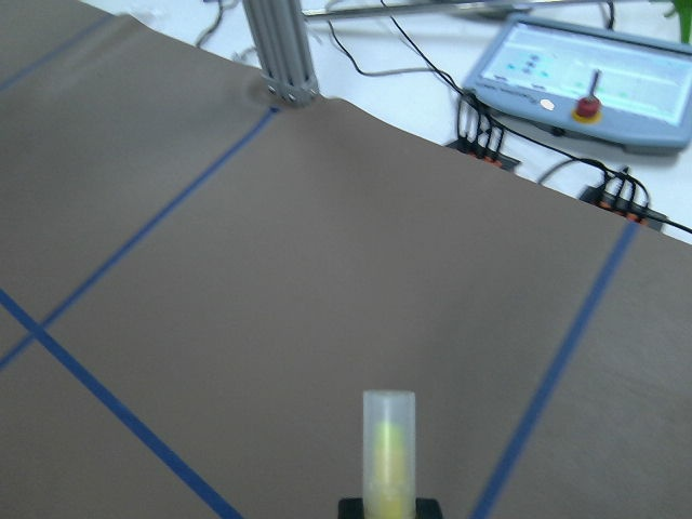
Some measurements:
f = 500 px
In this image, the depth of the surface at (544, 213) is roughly 50.0 cm.
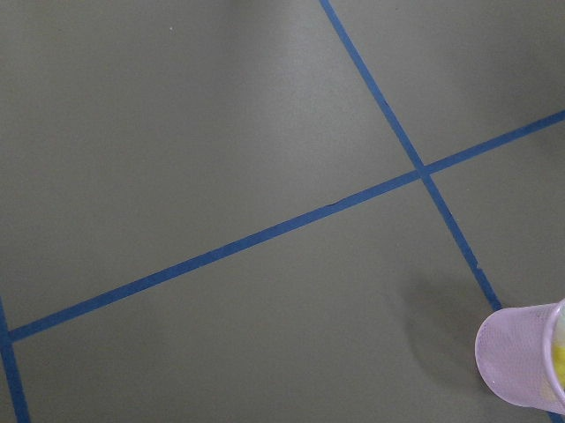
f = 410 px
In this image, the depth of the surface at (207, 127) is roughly 40.6 cm.
